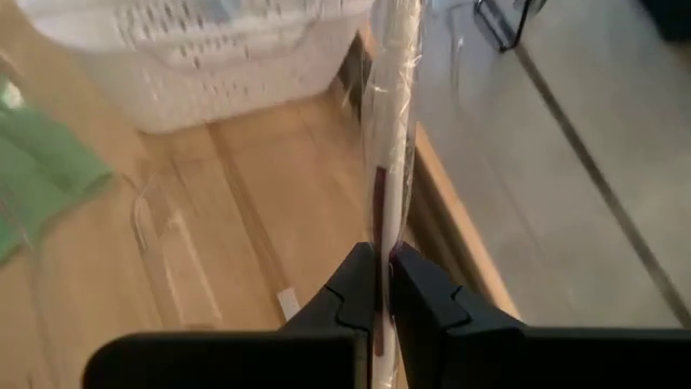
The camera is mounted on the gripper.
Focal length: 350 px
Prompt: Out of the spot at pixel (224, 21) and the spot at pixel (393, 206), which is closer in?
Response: the spot at pixel (393, 206)

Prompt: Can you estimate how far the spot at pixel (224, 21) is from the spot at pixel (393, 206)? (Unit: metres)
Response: approximately 0.10 meters

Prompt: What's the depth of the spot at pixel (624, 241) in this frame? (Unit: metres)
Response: approximately 1.38 meters

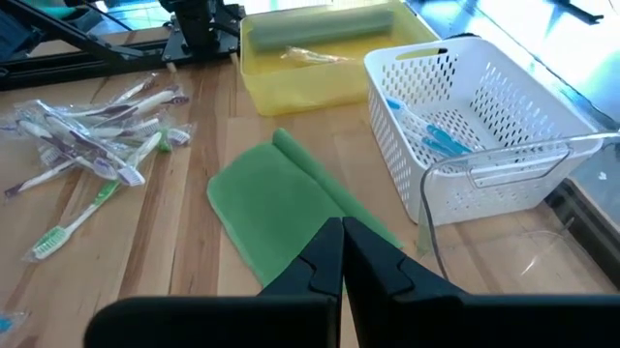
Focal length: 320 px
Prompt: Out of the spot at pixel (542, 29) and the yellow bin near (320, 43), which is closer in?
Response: the yellow bin near (320, 43)

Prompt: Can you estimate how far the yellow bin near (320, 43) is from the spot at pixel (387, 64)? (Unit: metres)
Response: approximately 0.21 meters

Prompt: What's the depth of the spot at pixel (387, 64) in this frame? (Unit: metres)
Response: approximately 0.36 meters

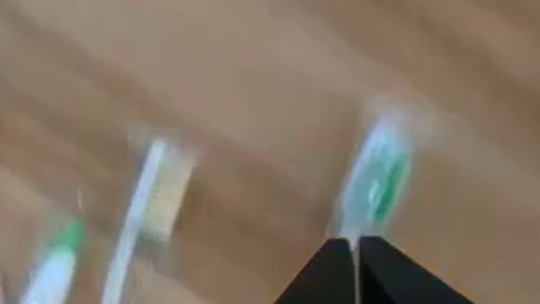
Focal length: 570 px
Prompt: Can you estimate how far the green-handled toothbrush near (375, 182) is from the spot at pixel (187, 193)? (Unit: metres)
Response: approximately 0.06 meters

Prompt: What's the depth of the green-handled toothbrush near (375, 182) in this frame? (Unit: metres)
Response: approximately 0.19 meters

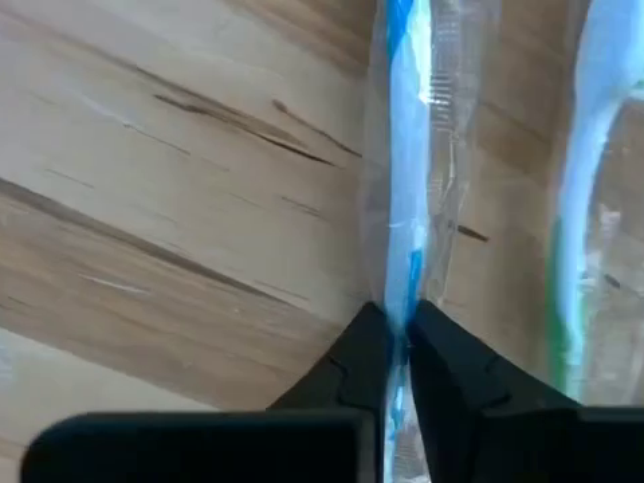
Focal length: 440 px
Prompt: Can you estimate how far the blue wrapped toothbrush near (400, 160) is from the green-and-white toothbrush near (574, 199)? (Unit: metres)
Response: approximately 0.04 meters

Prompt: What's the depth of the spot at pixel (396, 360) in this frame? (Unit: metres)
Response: approximately 0.09 meters

